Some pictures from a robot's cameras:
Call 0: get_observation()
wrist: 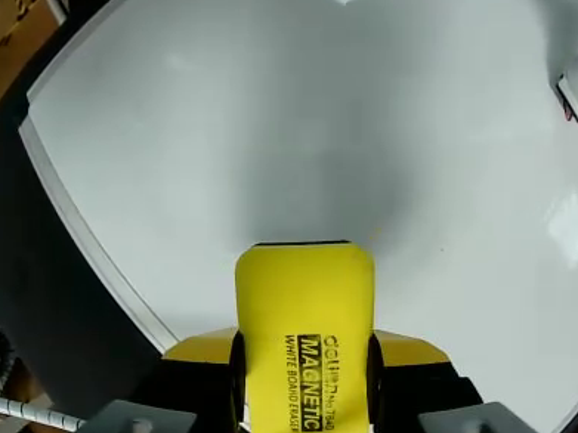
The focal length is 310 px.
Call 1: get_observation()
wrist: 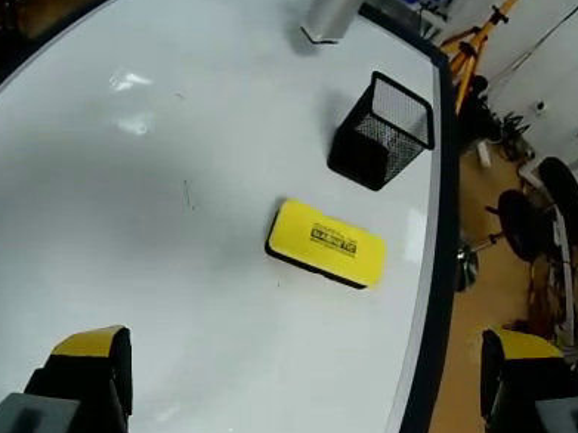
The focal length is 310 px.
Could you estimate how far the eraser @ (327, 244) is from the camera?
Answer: 27.5 centimeters
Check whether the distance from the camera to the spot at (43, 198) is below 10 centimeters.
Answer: No
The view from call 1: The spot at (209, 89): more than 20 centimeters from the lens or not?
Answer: Yes
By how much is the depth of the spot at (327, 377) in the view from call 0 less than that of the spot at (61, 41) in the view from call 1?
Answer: 20.4 centimeters
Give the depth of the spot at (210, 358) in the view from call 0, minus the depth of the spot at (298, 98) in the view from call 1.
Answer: -29.4 centimeters
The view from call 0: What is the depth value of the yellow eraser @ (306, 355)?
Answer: 9.2 centimeters
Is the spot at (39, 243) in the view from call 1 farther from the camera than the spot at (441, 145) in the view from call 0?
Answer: Yes
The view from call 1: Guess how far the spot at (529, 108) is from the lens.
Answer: 203.5 centimeters
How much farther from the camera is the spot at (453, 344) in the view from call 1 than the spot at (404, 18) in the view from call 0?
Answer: 104.8 centimeters
